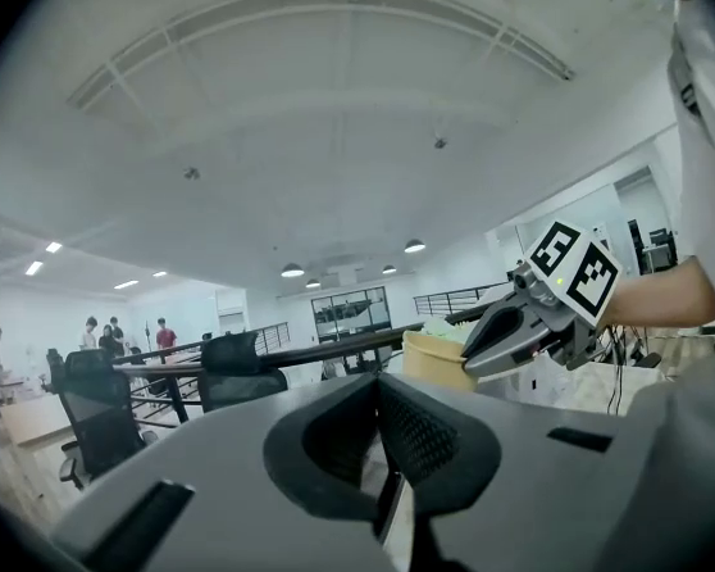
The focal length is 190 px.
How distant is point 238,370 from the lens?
72.4 centimetres

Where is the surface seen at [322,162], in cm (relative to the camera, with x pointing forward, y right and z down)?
(263.7, -56.9, -189.2)

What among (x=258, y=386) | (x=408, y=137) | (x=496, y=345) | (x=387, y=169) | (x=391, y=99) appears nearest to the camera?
(x=496, y=345)

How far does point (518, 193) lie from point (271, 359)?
521.1cm

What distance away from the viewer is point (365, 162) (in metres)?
2.731

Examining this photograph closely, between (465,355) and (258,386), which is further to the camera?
(258,386)

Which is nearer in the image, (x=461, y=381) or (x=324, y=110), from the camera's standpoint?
(x=461, y=381)

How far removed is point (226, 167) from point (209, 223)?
140.1cm

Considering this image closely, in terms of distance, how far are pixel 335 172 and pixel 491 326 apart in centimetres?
331.1

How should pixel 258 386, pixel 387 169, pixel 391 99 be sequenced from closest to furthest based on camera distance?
pixel 258 386 → pixel 391 99 → pixel 387 169

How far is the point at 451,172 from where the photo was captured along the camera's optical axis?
115.75 inches

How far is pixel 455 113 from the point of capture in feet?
6.172

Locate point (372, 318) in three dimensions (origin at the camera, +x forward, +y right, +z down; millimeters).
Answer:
(8669, 657, 1486)

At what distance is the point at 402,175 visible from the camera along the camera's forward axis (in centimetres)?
302.8

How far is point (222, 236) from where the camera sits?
139.59 inches

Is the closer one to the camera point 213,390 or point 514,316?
point 514,316

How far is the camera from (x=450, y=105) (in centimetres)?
178.4

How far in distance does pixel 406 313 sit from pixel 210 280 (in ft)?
24.223

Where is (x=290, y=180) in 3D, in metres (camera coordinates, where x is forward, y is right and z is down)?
(2.863, -1.132, -1.725)

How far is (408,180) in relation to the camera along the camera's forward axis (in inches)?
123.73

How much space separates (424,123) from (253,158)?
248.7 centimetres

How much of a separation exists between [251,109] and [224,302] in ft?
18.319

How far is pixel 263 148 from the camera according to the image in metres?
2.190
